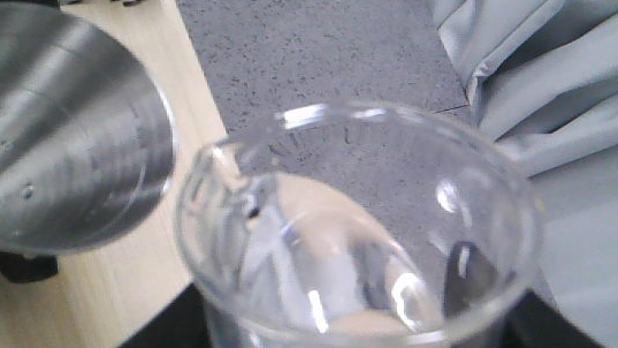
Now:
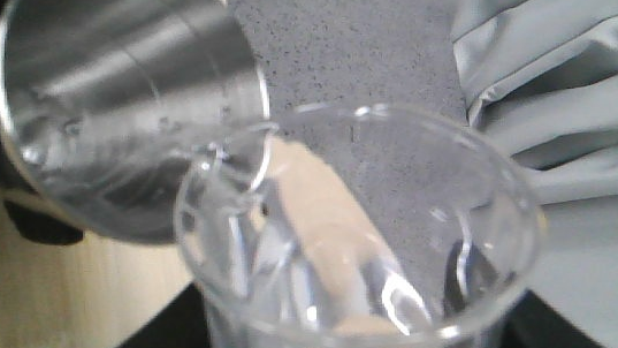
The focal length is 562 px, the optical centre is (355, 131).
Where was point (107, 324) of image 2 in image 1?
out of view
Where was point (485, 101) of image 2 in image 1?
[479, 78]
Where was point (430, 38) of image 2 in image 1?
[412, 28]
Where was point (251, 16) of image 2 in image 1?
[220, 44]
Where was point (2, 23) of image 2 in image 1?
moved
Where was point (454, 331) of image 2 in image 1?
moved
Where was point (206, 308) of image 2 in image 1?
on the gripper
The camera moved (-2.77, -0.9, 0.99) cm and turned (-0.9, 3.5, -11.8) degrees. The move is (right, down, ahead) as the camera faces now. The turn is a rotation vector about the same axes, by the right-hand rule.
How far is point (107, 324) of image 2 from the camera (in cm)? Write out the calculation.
Match in image 1: out of view, so can't triangulate
Depth by eye ≈ 19.1 cm
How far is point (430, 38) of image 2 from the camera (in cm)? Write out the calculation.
Match in image 1: (412, 28)
Lens distortion: small
Corrected for the turn = (412, 28) rotated by (0.9, -3.5, 11.8) degrees = (399, 30)
Parallax in x = 399 − 430 = -31 px
Pixels from centre = 399 − 355 = 44 px
Depth = (focal length × move right − pixels from centre × move ahead) / parallax = (562 × (-2.77) − 44 × 0.99) / (-31) = (-1556.74 − 43.56) / (-31) = -1600.3 / (-31) = 51.6 cm
